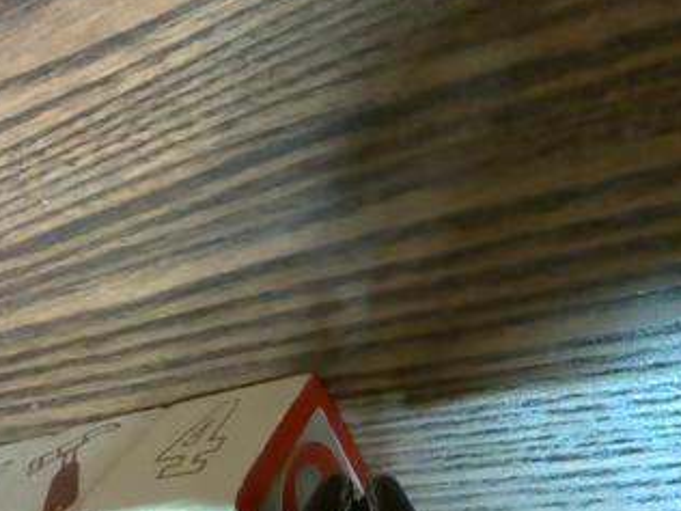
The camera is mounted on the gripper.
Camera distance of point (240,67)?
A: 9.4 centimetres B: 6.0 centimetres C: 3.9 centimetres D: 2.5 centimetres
A
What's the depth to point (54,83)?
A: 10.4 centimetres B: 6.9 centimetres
A
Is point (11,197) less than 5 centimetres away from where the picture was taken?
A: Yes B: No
B
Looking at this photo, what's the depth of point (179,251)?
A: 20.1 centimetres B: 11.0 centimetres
B
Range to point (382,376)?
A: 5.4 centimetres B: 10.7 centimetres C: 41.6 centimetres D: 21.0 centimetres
B
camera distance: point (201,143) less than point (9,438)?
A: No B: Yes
B
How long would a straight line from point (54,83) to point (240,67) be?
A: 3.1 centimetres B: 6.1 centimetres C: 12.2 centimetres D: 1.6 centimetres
A
